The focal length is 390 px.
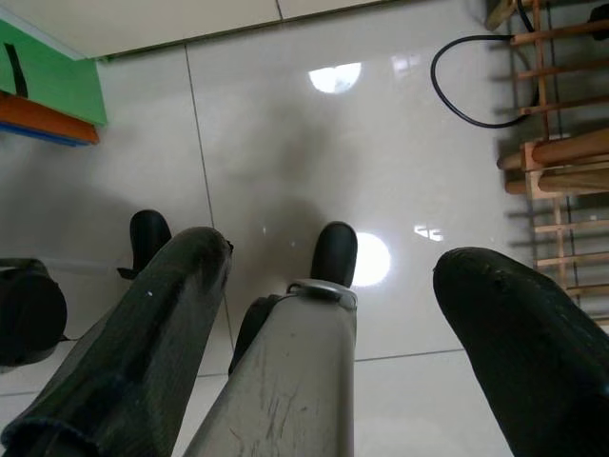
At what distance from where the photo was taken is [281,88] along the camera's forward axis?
633 mm

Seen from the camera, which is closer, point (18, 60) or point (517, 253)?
point (18, 60)

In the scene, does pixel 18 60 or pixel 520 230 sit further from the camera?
pixel 520 230

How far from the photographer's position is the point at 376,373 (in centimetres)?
65.2

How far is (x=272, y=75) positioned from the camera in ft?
2.07

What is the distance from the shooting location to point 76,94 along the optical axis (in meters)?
0.59

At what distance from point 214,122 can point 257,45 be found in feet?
0.48

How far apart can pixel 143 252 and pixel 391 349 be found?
45.5cm

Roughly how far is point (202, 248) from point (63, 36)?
0.54 m

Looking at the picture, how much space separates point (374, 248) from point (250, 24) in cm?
38.9

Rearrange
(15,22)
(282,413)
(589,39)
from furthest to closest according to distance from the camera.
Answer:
(589,39)
(15,22)
(282,413)

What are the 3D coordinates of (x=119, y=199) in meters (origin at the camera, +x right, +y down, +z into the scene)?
(-0.323, -0.045, 0.678)

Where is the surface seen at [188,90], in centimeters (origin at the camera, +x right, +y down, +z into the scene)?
(-19.2, -22.8, 64.9)

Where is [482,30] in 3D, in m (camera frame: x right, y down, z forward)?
(0.287, -0.306, 0.598)

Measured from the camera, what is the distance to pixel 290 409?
0.506ft

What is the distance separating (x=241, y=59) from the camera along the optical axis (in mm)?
635

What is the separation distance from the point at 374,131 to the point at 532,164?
234 millimetres

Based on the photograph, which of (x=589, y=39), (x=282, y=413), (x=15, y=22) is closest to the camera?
(x=282, y=413)

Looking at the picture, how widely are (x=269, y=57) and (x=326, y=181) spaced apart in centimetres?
22.5

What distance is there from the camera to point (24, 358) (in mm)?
341

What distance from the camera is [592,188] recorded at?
43.8 centimetres

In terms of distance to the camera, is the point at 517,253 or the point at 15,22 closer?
the point at 15,22

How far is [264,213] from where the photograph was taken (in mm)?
653
